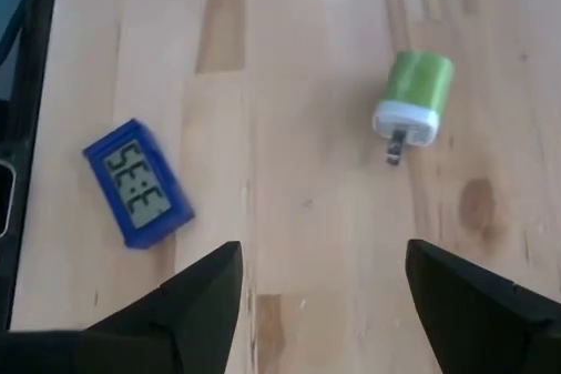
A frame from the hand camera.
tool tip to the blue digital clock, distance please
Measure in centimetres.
12 cm.
